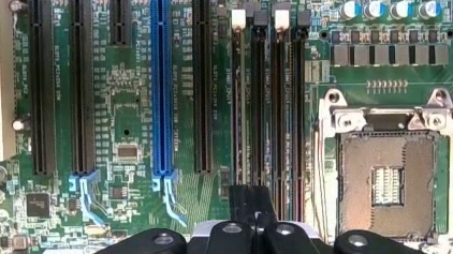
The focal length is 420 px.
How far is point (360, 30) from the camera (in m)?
0.219
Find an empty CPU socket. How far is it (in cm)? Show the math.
Position in the image: (388, 182)
Edges: (342, 183), (433, 186)
Size in the image = sqrt((433 - 342)**2 + (186 - 183)**2) = 91 px
Real size ~ 4.8 cm
Depth = focal length * real size / size in the image = 420 * 4.8 / 91 = 22.2 cm
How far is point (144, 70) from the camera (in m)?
0.219
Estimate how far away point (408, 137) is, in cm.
21.9
